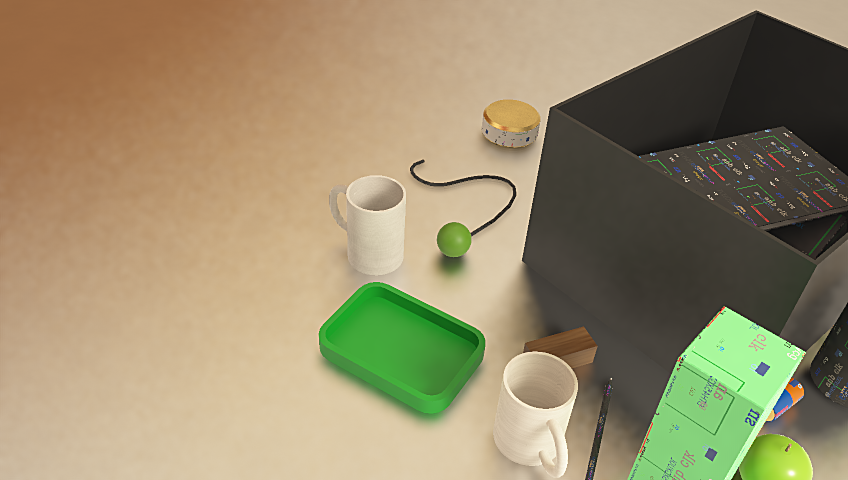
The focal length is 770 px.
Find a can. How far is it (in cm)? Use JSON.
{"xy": [511, 123], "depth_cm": 111.1}
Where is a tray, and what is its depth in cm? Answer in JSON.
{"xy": [403, 346], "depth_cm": 83.0}
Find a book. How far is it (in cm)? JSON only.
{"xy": [760, 177], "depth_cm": 87.8}
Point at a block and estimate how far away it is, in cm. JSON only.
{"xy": [566, 346], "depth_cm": 81.0}
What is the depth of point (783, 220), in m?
0.82
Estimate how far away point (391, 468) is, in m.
0.72
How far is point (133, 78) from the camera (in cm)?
121.9
